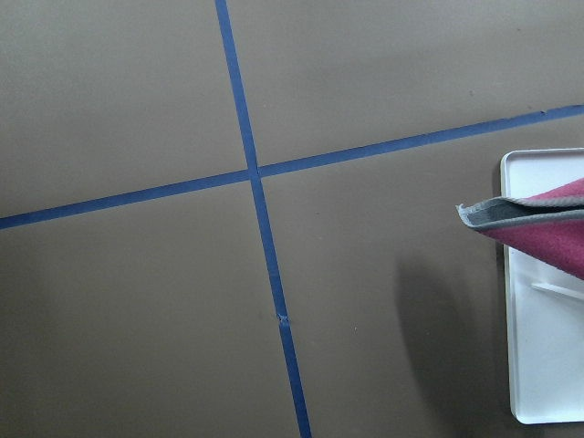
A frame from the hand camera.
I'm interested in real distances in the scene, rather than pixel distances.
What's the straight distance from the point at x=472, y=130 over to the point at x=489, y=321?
17.3 cm.
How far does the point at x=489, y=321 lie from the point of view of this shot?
38.0 cm.
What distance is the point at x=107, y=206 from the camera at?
38.3 cm.
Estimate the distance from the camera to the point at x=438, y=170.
38.1 cm.
